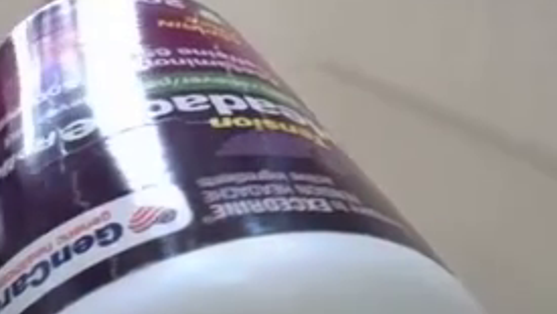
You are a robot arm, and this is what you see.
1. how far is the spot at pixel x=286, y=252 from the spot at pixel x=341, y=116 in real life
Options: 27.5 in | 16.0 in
16.0 in
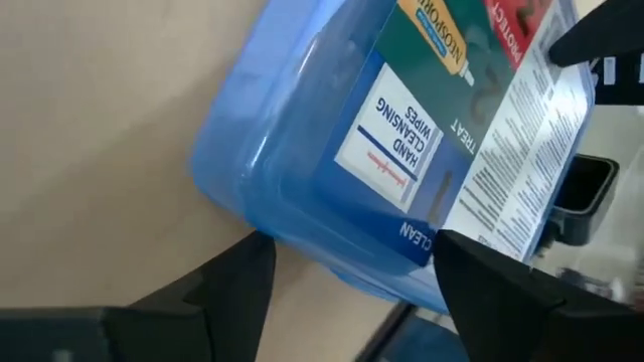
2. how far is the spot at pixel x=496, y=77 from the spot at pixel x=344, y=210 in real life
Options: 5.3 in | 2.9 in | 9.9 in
2.9 in
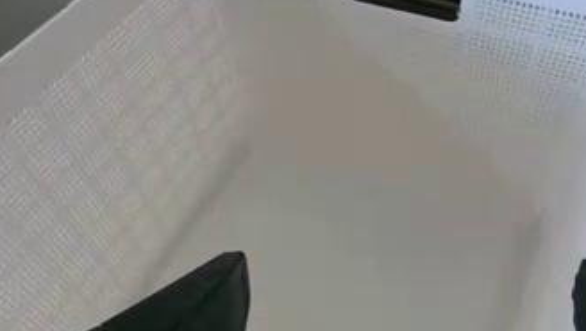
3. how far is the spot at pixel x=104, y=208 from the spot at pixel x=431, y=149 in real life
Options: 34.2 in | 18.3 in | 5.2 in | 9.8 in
9.8 in
